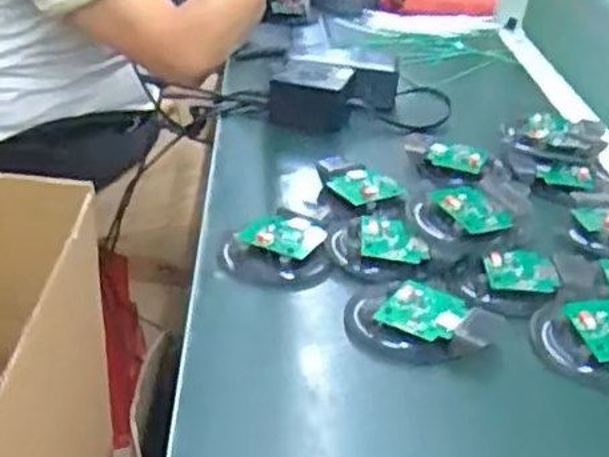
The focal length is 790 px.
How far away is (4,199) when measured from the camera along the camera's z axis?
0.781 meters

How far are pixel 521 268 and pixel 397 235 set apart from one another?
0.101 m

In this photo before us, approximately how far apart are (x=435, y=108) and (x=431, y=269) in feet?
1.331

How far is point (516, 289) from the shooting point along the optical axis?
1.987 feet

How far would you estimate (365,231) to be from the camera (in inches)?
25.73

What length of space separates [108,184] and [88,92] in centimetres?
13.6

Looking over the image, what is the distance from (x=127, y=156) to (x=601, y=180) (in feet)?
2.156

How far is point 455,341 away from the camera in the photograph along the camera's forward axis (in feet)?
1.775

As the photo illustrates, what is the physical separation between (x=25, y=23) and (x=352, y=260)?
0.628m

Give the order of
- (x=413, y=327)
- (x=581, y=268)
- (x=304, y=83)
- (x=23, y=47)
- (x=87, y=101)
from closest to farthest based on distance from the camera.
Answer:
1. (x=413, y=327)
2. (x=581, y=268)
3. (x=304, y=83)
4. (x=23, y=47)
5. (x=87, y=101)

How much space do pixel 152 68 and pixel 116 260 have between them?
1.083ft

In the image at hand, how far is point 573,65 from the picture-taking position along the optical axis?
238.5cm

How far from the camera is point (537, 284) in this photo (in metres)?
0.608

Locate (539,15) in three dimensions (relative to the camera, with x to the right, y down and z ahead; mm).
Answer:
(660, -593, 2357)

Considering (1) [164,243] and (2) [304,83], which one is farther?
(1) [164,243]

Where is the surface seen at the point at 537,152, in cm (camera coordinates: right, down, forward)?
(23.0, -7.3, 80.8)

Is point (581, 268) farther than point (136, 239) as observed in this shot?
No

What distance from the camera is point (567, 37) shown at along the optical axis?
91.92 inches

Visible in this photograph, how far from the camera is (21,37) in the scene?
3.458 ft

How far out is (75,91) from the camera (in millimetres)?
1162

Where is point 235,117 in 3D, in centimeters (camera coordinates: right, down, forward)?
(-7.9, -12.2, 91.5)

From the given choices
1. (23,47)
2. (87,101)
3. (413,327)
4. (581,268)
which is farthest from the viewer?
(87,101)

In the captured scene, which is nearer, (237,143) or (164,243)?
(237,143)
